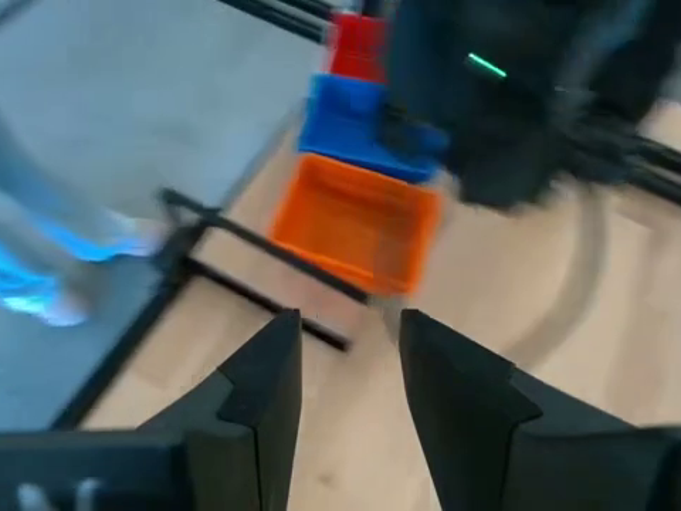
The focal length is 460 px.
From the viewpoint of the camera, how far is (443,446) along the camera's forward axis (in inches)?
3.28

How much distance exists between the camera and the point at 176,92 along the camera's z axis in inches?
63.61

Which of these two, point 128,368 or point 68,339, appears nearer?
point 128,368

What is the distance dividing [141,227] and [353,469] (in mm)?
1088

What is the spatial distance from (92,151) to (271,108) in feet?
2.037

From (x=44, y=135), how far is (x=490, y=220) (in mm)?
1508

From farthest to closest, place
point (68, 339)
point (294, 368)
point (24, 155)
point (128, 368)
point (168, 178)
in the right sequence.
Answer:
1. point (168, 178)
2. point (68, 339)
3. point (24, 155)
4. point (128, 368)
5. point (294, 368)

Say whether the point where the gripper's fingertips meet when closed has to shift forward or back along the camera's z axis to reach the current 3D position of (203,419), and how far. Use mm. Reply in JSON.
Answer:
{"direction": "back", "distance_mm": 52}

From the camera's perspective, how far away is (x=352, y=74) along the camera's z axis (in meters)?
0.614

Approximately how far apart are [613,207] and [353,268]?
16.25 inches

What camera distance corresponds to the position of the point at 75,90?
1572 mm

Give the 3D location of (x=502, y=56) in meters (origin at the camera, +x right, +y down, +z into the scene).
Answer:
(0.075, -0.092, 0.215)

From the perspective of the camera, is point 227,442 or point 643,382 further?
point 643,382

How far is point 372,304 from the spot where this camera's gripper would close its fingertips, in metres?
0.443

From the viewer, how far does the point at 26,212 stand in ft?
3.331

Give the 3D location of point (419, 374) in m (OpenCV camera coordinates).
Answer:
(0.016, 0.024, 0.095)

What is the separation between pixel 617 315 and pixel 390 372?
29.3 cm

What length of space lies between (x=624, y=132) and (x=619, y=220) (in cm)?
34.7

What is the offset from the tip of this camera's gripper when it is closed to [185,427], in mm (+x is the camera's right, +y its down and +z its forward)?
(-23, 3, -55)

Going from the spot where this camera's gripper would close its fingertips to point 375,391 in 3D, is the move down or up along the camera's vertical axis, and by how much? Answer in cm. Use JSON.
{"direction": "down", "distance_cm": 13.0}

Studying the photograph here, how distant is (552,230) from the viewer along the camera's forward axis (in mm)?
620

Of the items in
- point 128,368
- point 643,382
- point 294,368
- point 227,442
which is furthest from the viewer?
point 643,382

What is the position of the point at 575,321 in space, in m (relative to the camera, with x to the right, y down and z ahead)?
(0.281, 0.079, 0.565)

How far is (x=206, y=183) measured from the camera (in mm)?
1461

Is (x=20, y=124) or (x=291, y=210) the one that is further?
(x=20, y=124)

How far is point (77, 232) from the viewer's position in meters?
1.147

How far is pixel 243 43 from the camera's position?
175.9cm
